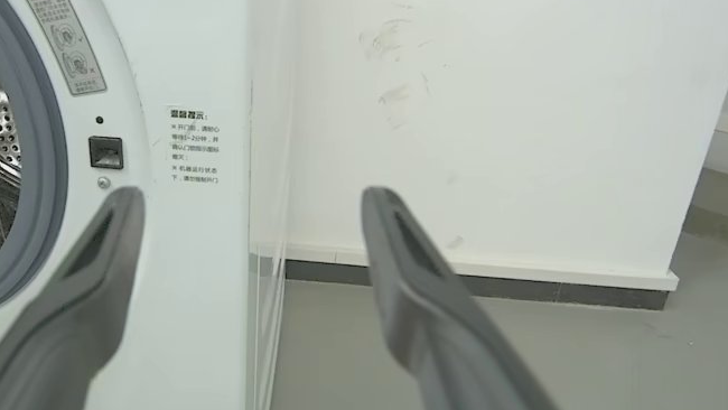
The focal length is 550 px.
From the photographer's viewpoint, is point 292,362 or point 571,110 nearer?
point 292,362

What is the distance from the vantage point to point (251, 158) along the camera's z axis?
33.0 cm

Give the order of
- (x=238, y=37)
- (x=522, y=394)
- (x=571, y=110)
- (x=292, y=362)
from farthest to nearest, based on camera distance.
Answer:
(x=571, y=110) → (x=292, y=362) → (x=238, y=37) → (x=522, y=394)

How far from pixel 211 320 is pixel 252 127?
0.14 metres

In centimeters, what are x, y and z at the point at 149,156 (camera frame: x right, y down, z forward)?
(-13.1, -3.0, 32.4)

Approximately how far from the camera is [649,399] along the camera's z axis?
91.6 cm

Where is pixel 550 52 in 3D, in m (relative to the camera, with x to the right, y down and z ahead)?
(0.284, -0.241, 0.922)

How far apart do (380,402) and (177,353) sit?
494mm

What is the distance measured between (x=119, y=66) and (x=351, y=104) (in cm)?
65.1

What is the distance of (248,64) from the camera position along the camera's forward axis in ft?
0.99

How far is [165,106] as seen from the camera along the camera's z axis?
0.31 metres

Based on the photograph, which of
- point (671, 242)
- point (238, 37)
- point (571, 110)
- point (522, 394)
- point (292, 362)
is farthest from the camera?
point (671, 242)

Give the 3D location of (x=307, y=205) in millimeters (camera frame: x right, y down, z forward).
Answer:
(-104, -1, 1020)

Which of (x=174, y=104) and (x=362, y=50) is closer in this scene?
(x=174, y=104)

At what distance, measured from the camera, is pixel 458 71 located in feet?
3.04

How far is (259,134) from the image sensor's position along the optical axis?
0.35m

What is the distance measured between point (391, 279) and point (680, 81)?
100.2 cm

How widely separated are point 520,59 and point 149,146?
73.6 centimetres

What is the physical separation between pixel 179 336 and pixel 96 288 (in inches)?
12.87

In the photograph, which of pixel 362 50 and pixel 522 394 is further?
pixel 362 50

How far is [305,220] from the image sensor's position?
1.03 meters

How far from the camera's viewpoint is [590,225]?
1050 mm

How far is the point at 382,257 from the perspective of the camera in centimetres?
10.1
